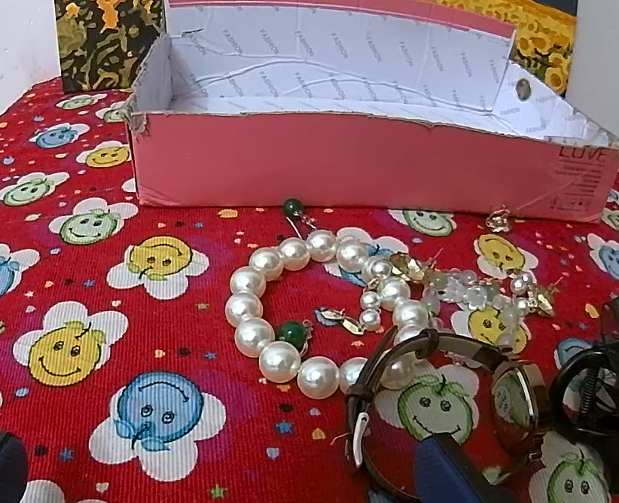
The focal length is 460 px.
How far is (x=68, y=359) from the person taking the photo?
0.141m

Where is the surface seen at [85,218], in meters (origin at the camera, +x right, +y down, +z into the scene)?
(-0.105, -0.018, 0.202)

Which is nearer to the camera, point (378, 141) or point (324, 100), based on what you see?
point (378, 141)

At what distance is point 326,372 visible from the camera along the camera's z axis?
14.0 centimetres

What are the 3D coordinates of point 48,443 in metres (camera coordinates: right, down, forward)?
(-0.077, 0.058, 0.115)

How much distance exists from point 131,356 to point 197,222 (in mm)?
81

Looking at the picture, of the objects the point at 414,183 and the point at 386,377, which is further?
the point at 414,183

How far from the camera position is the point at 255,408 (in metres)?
0.137

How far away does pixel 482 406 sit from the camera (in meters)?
0.148

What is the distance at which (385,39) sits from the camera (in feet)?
1.109

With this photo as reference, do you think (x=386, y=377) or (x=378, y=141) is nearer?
(x=386, y=377)

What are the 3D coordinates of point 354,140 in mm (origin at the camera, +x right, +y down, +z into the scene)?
(21, -50, 204)

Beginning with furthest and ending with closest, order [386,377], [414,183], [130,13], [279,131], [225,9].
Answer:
[130,13] > [225,9] > [414,183] > [279,131] > [386,377]

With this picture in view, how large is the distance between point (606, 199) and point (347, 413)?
23.6 cm

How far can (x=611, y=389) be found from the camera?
6.16 inches

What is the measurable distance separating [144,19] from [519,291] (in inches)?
13.62

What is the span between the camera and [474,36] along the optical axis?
0.336 meters

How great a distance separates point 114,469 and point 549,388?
0.153 m

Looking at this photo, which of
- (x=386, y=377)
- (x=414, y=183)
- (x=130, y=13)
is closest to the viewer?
(x=386, y=377)

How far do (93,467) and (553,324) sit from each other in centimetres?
18.8

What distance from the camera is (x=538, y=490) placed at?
0.397 ft

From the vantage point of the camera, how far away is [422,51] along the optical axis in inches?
13.66

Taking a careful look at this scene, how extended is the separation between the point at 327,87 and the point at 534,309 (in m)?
0.246
